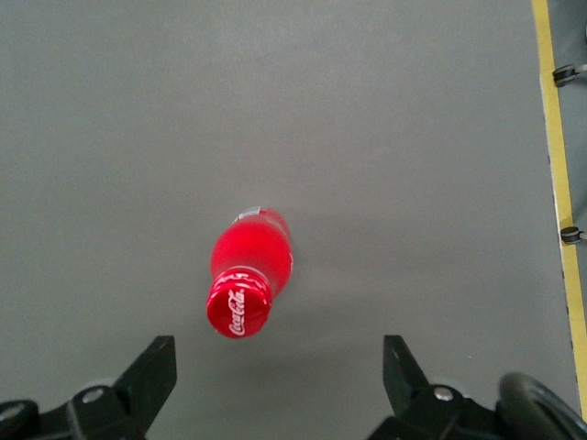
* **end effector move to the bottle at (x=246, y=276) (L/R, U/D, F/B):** 1.2cm left; 2.9cm up; 0.2cm forward
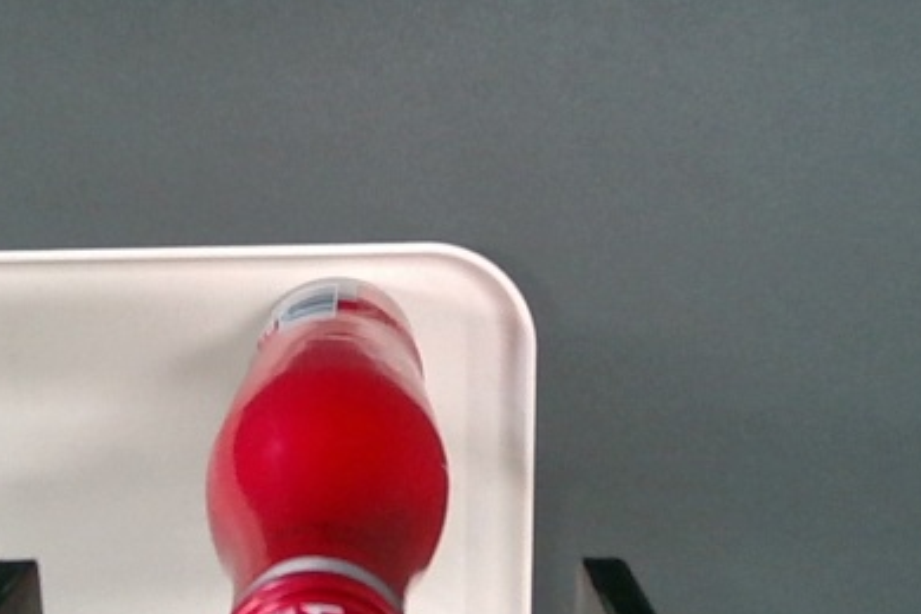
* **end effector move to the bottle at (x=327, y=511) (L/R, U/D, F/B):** 0.5cm right; 1.3cm up; 0.3cm back
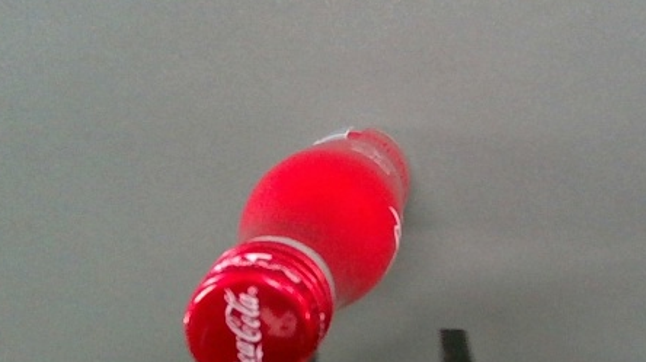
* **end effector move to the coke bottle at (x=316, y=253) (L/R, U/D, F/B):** 1.1cm left; 3.6cm up; 2.2cm back
